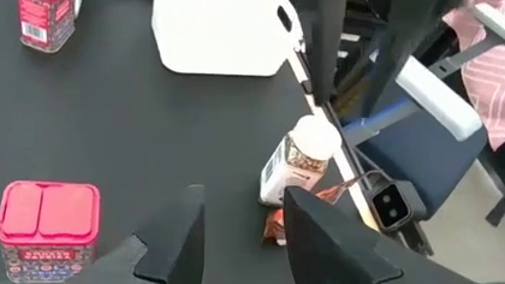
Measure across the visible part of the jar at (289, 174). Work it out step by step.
Real size ≈ 11.0 cm
Endpoints: (268, 205), (328, 121)
Apparent size = sqrt((328 - 268)^2 + (205 - 121)^2) = 103 px
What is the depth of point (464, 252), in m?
1.627
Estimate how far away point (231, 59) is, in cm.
53.9
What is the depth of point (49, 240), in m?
0.262
